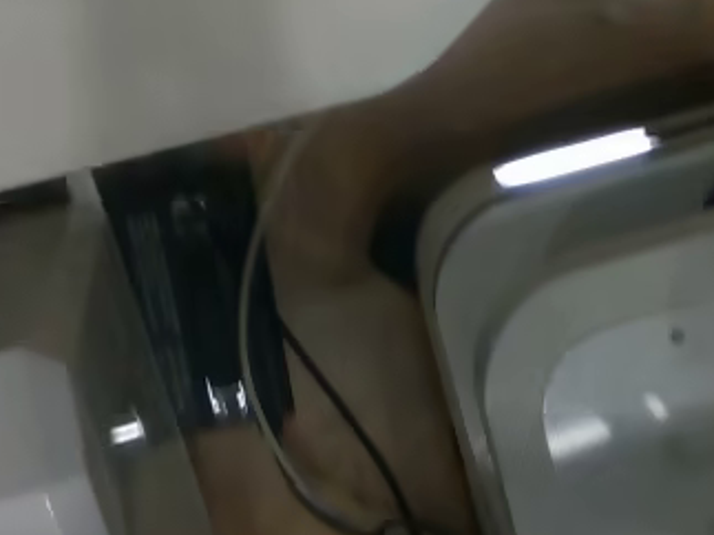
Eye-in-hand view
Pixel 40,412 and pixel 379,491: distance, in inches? About 25.9 inches, straight-line.
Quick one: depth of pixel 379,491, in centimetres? About 138.3 centimetres.
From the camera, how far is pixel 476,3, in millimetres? Somewhere near 390 millimetres.
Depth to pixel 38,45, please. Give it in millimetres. That's 382 millimetres.
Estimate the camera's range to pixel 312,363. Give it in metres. Maybe 1.347 metres.
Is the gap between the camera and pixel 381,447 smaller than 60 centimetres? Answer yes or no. No
